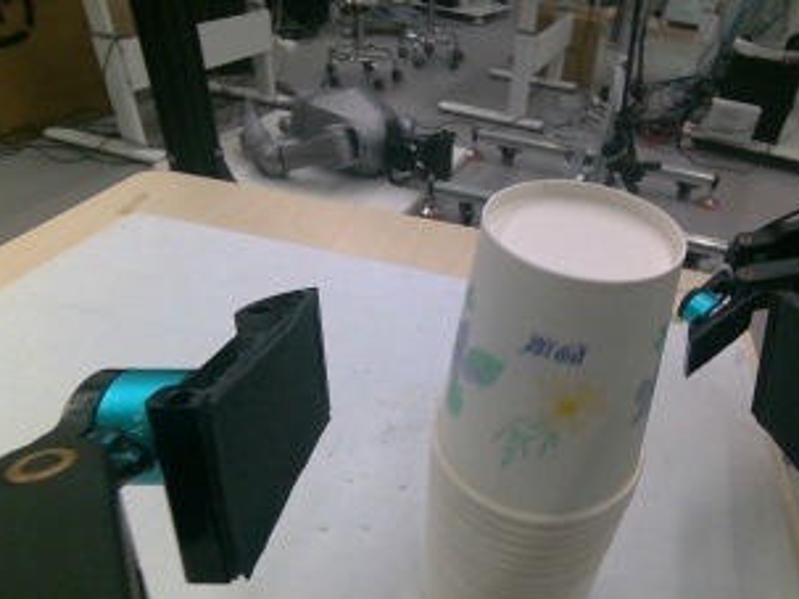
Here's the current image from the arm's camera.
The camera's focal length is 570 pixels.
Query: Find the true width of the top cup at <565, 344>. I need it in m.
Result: ~0.053 m
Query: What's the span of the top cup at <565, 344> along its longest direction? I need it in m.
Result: ~0.096 m
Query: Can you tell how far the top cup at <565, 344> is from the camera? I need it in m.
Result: ~0.136 m
